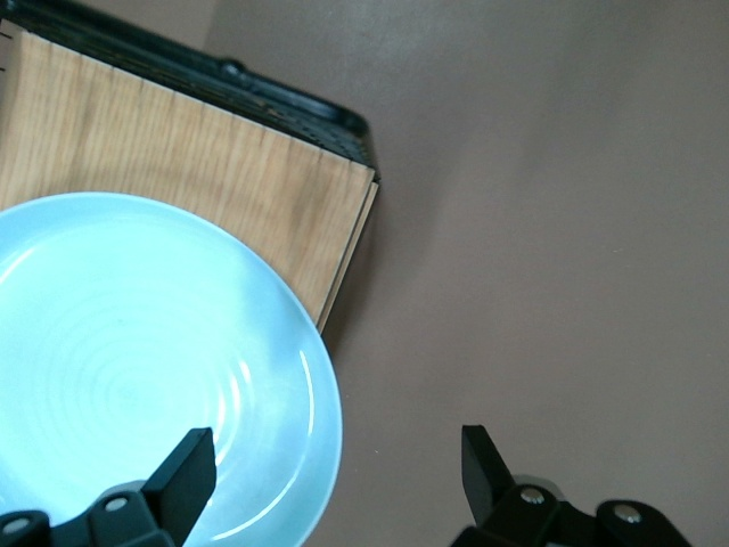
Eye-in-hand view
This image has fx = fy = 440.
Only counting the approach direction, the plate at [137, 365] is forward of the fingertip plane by 2.7 centimeters.
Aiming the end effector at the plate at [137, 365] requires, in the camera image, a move up.
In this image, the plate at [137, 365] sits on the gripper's left.
